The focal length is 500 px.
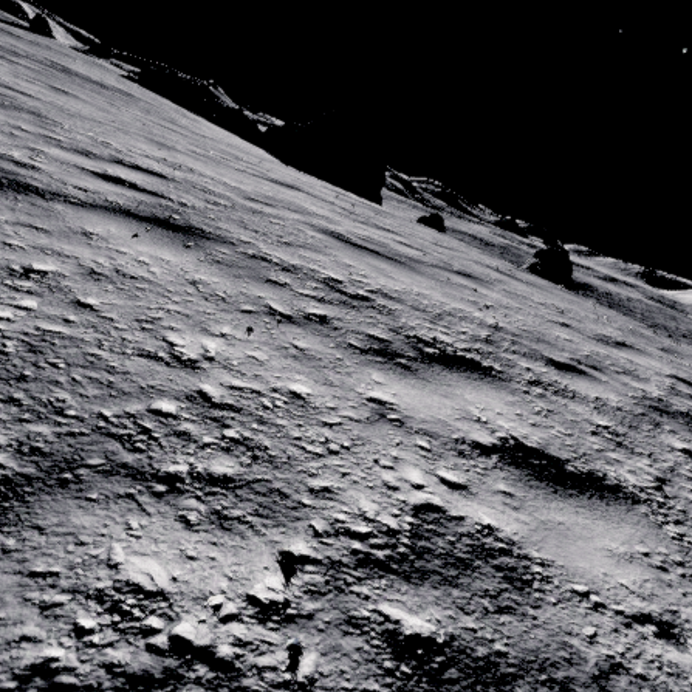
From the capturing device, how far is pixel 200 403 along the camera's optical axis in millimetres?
1597

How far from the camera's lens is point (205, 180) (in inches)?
246

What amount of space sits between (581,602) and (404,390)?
116 centimetres

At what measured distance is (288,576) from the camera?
1050 mm

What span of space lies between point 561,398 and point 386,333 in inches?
44.9

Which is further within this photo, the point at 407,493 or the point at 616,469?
the point at 616,469

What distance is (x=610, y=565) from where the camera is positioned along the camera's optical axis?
57.7 inches

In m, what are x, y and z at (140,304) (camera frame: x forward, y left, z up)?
(2.18, 0.87, 0.17)

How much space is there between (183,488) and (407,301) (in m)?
3.01

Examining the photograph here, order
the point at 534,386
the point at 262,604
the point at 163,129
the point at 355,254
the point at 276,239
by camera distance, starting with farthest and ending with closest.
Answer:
1. the point at 163,129
2. the point at 355,254
3. the point at 276,239
4. the point at 534,386
5. the point at 262,604

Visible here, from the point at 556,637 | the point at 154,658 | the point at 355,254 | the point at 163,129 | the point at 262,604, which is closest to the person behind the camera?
the point at 154,658

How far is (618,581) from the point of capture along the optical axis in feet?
4.61

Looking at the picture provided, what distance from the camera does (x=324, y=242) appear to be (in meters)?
5.19

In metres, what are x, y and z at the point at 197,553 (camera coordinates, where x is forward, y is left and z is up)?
(1.03, 0.31, -0.44)

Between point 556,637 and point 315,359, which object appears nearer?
point 556,637

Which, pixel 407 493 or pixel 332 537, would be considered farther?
pixel 407 493

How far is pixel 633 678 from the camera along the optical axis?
3.50 feet

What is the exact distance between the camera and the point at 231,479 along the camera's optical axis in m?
1.30

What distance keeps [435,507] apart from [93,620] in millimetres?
952

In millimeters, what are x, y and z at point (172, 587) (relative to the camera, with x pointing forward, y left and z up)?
(939, 335, -469)

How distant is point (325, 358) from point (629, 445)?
5.63 feet

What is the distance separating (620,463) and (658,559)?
751 mm

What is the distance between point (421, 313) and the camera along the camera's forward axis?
377 centimetres
